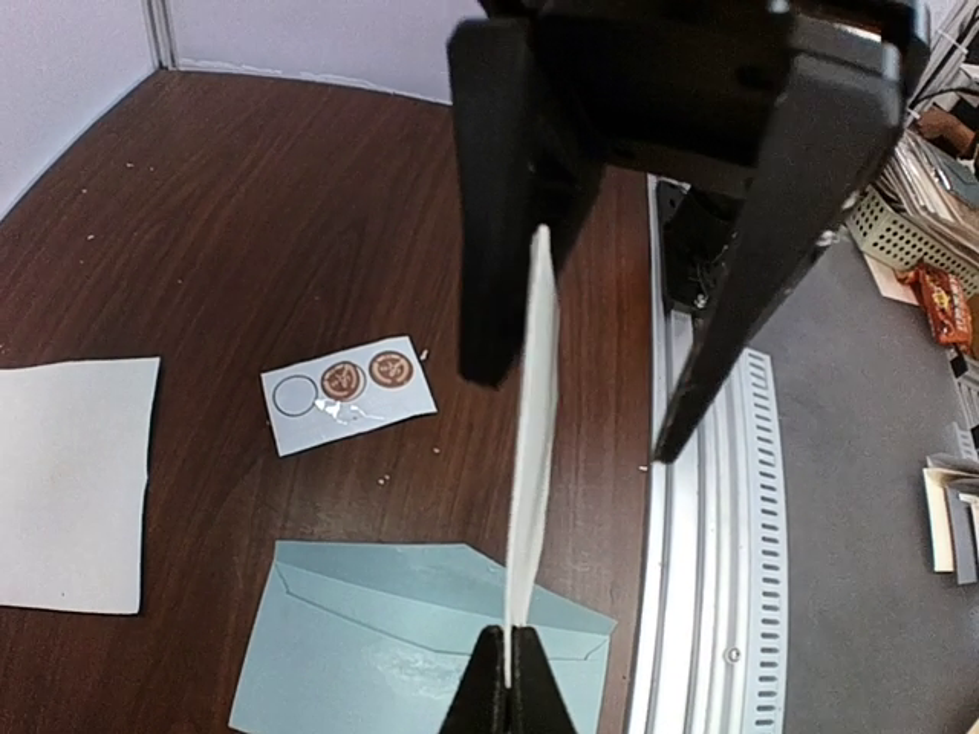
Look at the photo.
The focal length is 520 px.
how long is the thing, the small white sticker strip at column 355, row 390
Give it in centimetres. Tell me briefly. 11.6 cm.
Find the depth of the small white sticker strip at column 355, row 390. Give it in centimetres. Answer in a sentence. Its depth is about 35.2 cm.
What distance is the envelope at column 364, row 633 from the camera at in centimetres? Tell me briefly. 27.6 cm or so.
